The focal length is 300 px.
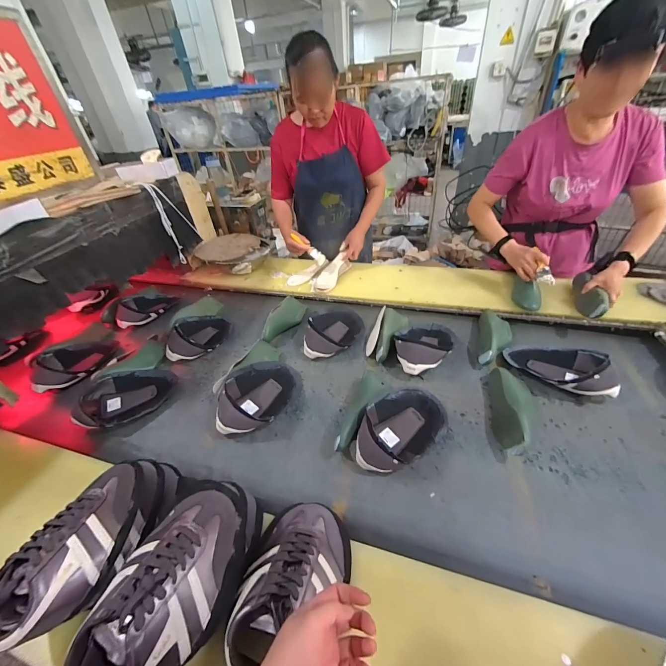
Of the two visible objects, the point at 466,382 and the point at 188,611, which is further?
the point at 466,382

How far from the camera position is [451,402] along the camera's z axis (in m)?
0.772

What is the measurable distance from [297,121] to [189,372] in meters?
1.008

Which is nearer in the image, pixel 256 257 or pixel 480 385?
pixel 480 385

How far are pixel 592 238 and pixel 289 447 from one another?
1.258 meters

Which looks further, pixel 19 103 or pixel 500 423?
pixel 19 103

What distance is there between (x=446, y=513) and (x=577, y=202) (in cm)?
103.2

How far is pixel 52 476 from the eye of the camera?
65.8 centimetres

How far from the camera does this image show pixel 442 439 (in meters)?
0.688

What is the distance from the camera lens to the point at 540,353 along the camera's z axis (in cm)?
87.2

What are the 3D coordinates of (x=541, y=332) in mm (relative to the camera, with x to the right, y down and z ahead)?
(674, -1, 955)

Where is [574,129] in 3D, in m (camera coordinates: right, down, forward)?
(0.742, -0.625, 0.909)

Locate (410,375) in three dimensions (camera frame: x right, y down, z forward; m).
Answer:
(0.225, 0.124, 0.856)

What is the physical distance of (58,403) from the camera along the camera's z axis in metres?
0.929

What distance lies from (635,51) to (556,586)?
1147 millimetres

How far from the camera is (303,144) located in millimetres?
1144

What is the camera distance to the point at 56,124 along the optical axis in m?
0.926

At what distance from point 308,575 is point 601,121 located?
1.367m

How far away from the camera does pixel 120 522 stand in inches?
18.76

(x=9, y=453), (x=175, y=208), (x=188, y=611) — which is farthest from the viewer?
(x=175, y=208)

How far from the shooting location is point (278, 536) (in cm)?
51.8

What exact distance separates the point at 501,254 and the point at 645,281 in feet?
1.739

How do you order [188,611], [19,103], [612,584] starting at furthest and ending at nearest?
[19,103] → [612,584] → [188,611]
